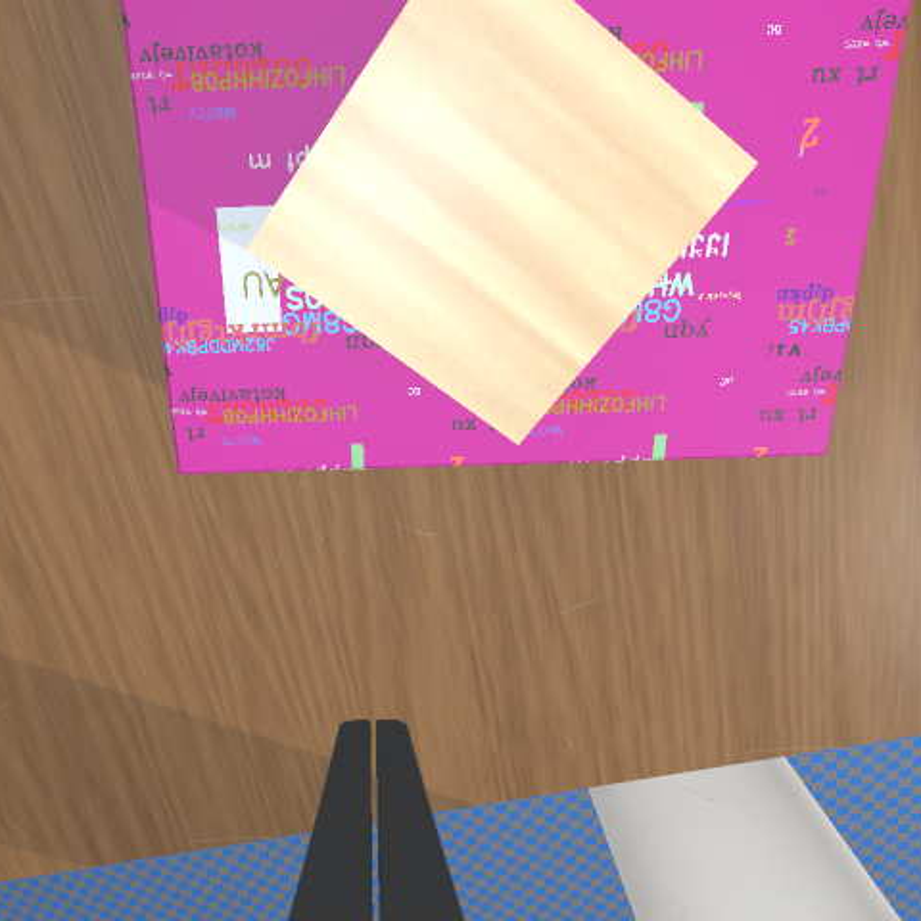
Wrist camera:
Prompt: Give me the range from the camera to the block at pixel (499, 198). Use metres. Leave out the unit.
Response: 0.107

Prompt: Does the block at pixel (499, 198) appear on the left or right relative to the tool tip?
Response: right

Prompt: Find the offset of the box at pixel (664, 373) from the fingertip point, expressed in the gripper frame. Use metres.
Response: 0.060 to the right, 0.055 up and 0.045 forward

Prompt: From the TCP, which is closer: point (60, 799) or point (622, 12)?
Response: point (622, 12)

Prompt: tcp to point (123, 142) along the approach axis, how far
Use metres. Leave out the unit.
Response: 0.091

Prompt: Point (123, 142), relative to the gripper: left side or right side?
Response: left

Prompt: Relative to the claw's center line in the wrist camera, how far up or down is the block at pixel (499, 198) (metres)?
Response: 0.090 up

